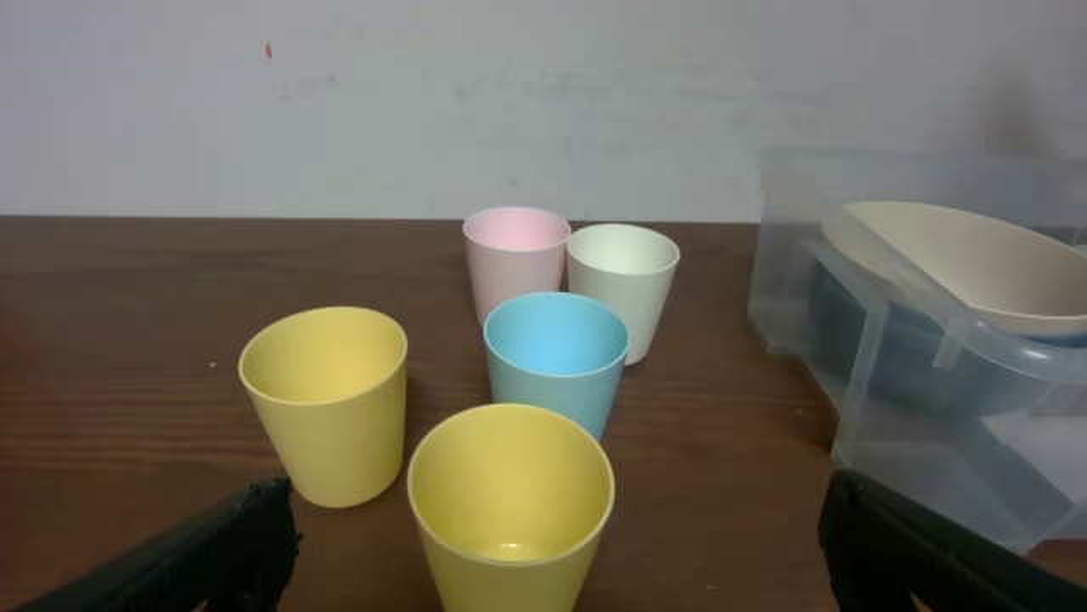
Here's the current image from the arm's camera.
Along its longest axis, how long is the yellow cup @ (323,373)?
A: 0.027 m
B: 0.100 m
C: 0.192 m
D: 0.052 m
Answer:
B
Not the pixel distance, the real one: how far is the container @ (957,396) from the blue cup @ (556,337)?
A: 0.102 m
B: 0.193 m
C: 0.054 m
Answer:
B
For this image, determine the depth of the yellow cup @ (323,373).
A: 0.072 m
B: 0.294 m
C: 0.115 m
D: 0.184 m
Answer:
B
